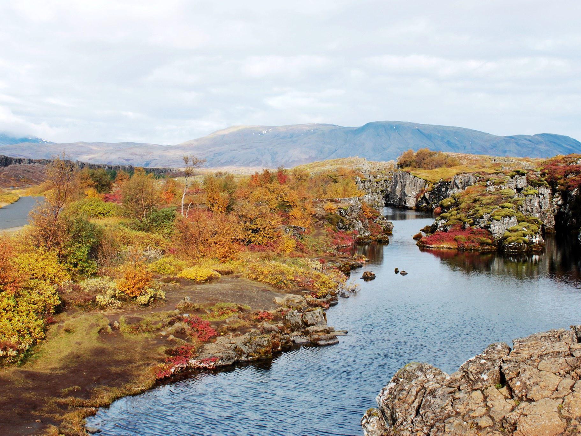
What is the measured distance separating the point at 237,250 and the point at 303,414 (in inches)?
1496

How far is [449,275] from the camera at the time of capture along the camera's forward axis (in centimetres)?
6510

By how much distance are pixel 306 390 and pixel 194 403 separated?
7276 millimetres

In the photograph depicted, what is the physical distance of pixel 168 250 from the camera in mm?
61100

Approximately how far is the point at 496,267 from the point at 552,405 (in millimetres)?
59940

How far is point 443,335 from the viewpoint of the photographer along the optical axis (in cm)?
3863

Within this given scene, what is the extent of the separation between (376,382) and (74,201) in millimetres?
61509

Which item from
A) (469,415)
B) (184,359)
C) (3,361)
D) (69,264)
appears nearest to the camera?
(469,415)

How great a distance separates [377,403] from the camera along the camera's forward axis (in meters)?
22.2

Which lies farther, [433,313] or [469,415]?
[433,313]

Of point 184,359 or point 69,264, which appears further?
point 69,264

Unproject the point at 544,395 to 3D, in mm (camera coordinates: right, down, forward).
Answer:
(10288, 7209, 17107)

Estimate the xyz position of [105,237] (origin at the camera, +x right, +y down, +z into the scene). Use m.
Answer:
(-22.70, 2.38, 53.30)

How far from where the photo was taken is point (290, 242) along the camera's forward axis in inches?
2872

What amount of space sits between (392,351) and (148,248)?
37.8m

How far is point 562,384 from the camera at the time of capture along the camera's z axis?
1726 centimetres

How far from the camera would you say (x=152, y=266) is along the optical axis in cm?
5107

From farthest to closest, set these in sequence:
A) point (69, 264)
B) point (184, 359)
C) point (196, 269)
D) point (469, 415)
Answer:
point (196, 269)
point (69, 264)
point (184, 359)
point (469, 415)

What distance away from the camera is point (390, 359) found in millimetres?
33437

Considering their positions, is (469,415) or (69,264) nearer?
(469,415)

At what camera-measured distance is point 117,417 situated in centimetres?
2431

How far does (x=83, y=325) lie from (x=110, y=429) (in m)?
12.5

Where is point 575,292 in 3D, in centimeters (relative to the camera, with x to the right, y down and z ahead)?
(3538, 929, 5229)
